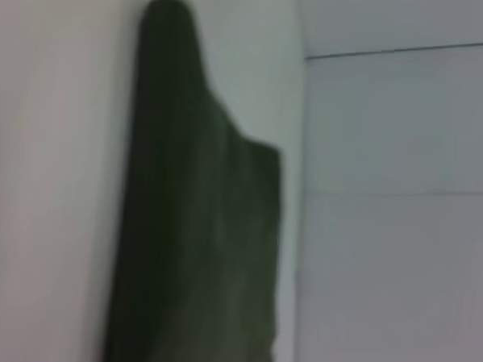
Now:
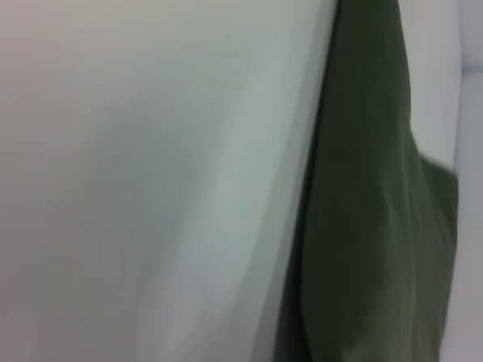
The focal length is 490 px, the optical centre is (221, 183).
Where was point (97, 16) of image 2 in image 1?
out of view
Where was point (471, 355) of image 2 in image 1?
[312, 310]
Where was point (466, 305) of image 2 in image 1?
[307, 267]
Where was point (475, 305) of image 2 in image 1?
[314, 265]
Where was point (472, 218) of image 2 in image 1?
[309, 189]
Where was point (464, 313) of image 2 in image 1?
[305, 273]
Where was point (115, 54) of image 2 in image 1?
out of view
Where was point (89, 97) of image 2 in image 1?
out of view
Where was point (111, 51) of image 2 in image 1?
out of view
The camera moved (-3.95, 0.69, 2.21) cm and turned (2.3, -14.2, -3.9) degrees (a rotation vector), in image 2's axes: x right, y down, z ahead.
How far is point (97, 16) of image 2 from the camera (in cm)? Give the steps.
In image 1: out of view, so can't triangulate
Depth by eye: about 11.1 cm
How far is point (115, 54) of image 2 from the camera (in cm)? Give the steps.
In image 1: out of view, so can't triangulate
Depth by eye: about 11.7 cm
